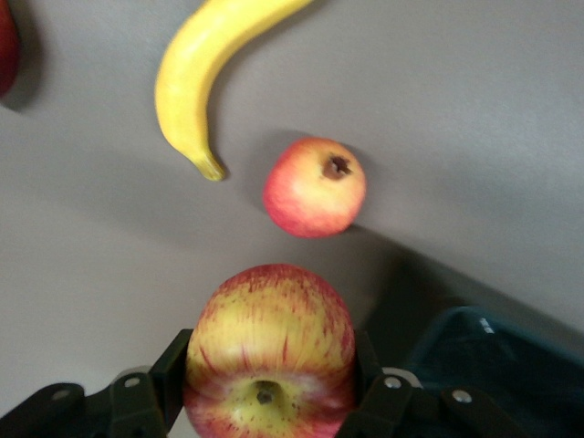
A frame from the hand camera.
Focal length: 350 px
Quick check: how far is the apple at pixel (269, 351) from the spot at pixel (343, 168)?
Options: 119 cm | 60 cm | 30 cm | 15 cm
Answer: 15 cm
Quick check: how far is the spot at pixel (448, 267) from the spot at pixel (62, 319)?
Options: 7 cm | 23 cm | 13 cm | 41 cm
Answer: 41 cm
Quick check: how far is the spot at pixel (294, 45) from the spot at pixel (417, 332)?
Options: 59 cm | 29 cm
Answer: 29 cm
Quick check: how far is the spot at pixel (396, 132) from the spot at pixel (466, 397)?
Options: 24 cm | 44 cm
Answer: 24 cm
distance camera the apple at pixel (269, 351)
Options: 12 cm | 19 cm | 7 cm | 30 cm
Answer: 12 cm
